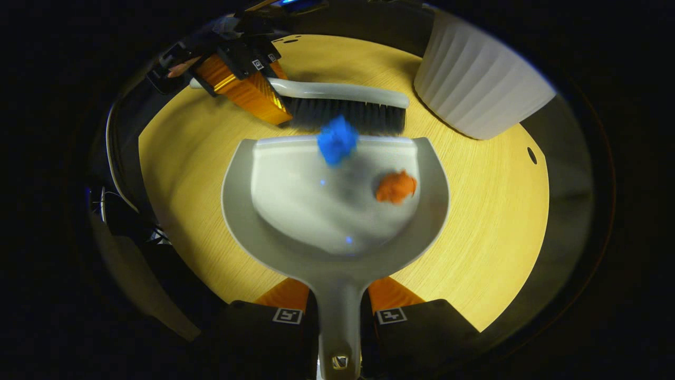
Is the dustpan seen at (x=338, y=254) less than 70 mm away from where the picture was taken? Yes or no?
No

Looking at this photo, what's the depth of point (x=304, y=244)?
Approximately 155 mm

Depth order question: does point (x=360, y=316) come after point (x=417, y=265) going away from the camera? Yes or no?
No

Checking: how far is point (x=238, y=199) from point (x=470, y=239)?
Approximately 276 mm

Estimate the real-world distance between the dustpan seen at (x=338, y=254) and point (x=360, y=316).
Approximately 82 mm

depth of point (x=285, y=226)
Approximately 161 mm

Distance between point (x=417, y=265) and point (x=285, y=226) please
Approximately 153 mm

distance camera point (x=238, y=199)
Approximately 145 mm

